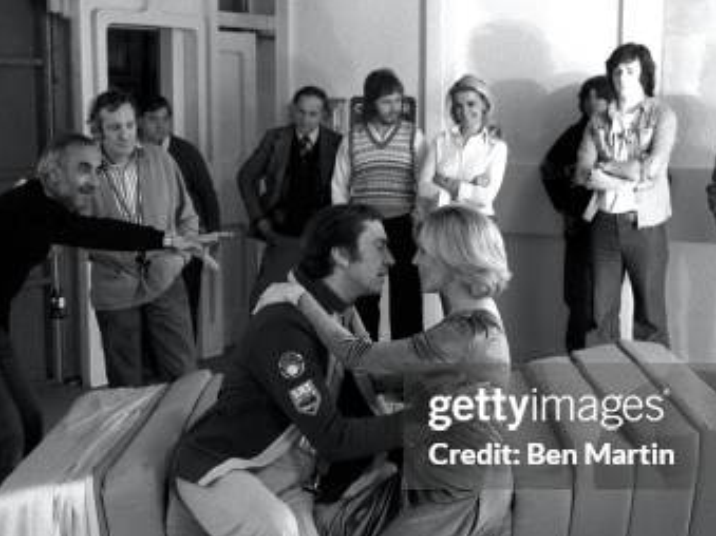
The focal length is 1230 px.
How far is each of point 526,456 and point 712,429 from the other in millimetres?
484

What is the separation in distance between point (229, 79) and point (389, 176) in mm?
1860

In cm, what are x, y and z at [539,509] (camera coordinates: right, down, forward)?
(47, 63, 322)

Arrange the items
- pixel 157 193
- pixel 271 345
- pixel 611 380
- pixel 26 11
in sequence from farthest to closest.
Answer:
pixel 26 11 > pixel 157 193 > pixel 611 380 > pixel 271 345

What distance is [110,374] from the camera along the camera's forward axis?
16.3 feet

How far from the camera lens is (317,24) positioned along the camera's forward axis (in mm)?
7230

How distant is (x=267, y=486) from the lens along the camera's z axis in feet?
10.5

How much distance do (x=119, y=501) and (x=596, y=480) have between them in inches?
49.7

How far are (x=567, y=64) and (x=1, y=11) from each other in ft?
9.76

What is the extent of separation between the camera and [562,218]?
6.66 metres

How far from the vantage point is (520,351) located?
6957 millimetres

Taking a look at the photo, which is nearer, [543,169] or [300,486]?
[300,486]

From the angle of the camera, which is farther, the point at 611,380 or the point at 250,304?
the point at 250,304

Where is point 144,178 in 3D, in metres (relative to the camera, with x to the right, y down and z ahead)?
(-0.90, -0.38, 5.14)

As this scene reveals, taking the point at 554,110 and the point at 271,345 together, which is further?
the point at 554,110

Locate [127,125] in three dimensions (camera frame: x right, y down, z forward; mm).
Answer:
(-935, -580, 4943)

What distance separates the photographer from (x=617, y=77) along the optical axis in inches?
232

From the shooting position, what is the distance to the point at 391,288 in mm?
6317

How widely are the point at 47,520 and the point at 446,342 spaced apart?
1.15 metres

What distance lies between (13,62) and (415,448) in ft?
12.8

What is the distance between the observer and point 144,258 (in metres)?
4.85

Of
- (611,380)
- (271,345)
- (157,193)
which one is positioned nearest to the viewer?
(271,345)

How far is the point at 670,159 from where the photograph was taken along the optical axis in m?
6.37
